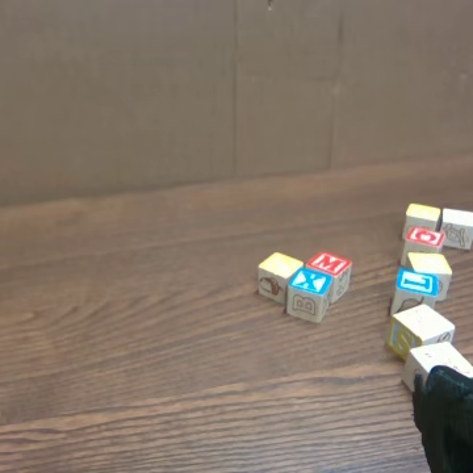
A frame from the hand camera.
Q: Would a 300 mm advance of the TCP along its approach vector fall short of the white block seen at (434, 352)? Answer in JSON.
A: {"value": false}
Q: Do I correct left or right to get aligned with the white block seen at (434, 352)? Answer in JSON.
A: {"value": "right"}
